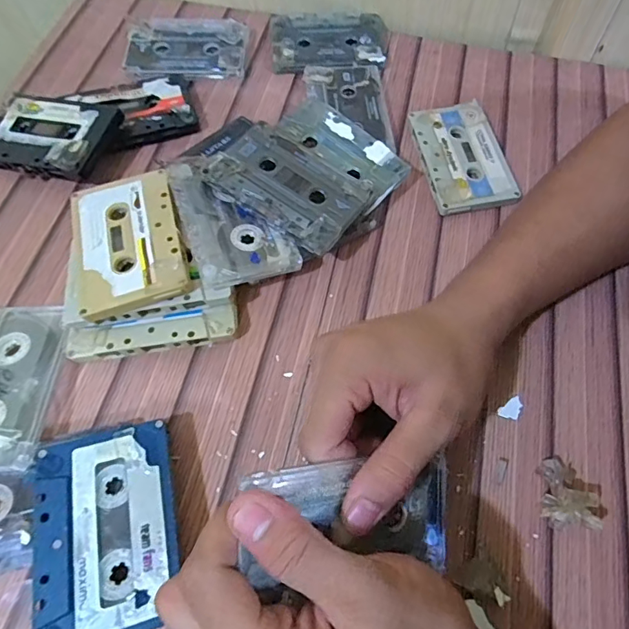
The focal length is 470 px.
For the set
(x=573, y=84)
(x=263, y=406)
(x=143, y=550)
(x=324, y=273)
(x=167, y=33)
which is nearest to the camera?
(x=143, y=550)

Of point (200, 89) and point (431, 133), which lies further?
point (200, 89)

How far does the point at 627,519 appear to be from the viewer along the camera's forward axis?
0.804ft

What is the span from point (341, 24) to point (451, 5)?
0.101m

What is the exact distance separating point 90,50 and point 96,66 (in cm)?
2.3

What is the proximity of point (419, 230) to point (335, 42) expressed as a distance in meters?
0.204

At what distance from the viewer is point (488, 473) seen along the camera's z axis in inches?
10.37

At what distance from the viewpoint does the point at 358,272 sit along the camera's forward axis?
32.6 cm

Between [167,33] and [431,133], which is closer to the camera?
[431,133]

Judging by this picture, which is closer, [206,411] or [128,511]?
[128,511]

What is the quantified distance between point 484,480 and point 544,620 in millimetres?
74

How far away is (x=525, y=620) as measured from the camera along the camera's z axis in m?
0.234

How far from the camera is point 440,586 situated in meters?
0.187

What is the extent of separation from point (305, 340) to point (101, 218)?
0.155 m

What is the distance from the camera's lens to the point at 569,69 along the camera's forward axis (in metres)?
0.386

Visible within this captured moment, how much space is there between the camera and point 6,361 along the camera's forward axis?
315mm

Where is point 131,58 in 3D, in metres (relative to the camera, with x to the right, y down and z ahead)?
(-0.150, -0.221, 0.425)

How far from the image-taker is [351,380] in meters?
0.212

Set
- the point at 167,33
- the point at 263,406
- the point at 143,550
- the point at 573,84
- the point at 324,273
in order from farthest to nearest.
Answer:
the point at 167,33
the point at 573,84
the point at 324,273
the point at 263,406
the point at 143,550

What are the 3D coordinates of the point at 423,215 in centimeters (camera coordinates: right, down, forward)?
(8.5, -7.5, 34.0)

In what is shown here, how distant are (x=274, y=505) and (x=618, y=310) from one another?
10.21 inches

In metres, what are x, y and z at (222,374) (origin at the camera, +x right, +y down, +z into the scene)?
(-0.054, 0.037, 0.308)

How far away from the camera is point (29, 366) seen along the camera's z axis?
31.6cm
